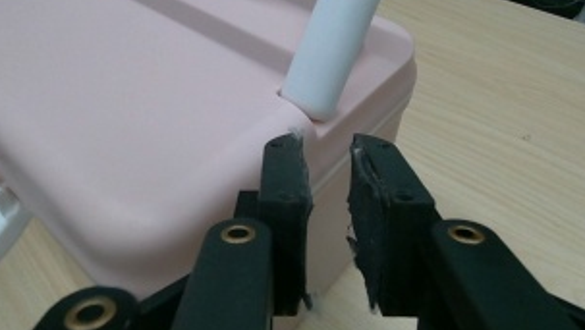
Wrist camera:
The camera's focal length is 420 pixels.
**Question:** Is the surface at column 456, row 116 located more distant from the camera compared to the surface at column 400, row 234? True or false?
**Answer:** true

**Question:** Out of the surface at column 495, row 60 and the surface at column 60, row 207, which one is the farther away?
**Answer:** the surface at column 495, row 60

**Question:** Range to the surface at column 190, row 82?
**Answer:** 13.7 cm

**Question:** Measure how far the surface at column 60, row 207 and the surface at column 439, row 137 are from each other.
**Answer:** 30.6 cm

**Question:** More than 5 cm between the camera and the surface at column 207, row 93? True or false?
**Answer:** true

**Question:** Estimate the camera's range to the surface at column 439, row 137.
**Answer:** 34.4 cm

